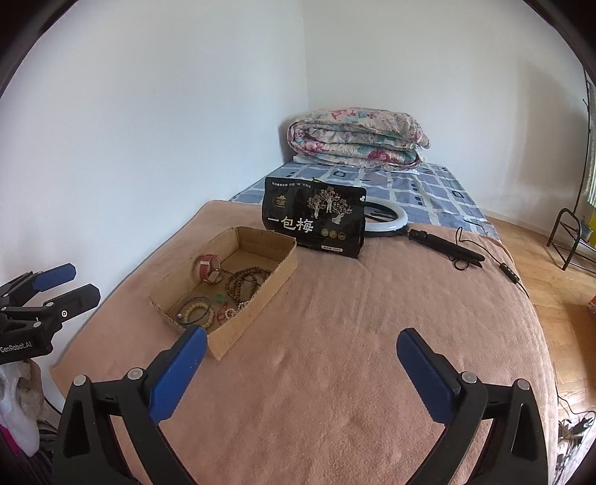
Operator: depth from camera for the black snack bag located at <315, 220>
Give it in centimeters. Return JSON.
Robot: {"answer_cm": 49.3}
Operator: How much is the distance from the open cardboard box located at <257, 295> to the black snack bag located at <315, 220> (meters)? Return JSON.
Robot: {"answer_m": 0.230}
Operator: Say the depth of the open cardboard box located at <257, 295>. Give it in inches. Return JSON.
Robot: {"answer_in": 13.2}
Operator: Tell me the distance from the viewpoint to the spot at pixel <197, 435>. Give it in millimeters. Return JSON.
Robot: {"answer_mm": 210}
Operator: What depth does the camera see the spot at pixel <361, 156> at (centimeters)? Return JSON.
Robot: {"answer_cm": 107.5}
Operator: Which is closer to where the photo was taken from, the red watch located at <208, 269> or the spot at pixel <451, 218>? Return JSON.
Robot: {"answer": "red watch located at <208, 269>"}
